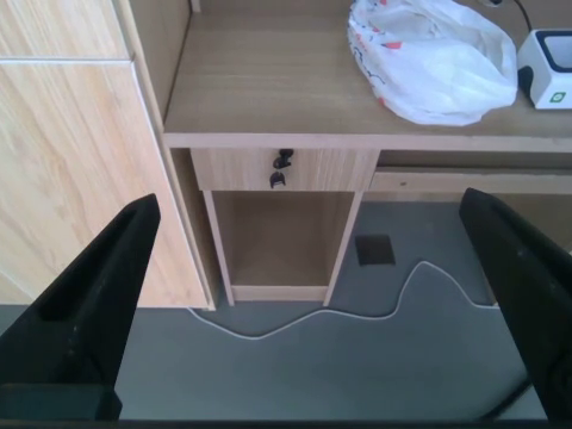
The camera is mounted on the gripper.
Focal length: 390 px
### is the surface at column 334, row 22 closer than 30 centimetres to the camera
True or false?
false

### is the surface at column 360, row 247 closer than 240 centimetres to the camera
True or false?
true

### is the surface at column 567, row 159 closer than 50 centimetres to the camera
True or false?
false

### is the surface at column 196, row 166 closer than 40 centimetres to the camera
True or false?
false

### is the surface at column 125, row 74 closer than 23 centimetres to the camera
True or false?
false

### is the surface at column 371, row 350 closer than 45 centimetres to the camera
True or false?
false

### camera to the surface at column 395, row 299 distance pls
(Unit: cm) Tell me briefly.
116.5 centimetres from the camera.

